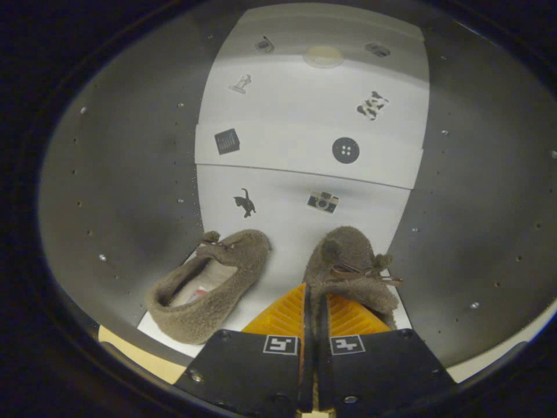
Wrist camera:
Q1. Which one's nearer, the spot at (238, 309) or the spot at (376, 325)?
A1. the spot at (376, 325)

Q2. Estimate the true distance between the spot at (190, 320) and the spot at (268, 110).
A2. 30.8 cm

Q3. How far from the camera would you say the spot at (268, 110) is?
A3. 24.1 cm

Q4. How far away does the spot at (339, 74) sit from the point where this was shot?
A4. 19.5 cm

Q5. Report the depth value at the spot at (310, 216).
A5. 29.7 cm

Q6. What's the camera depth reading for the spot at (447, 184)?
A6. 15.6 cm

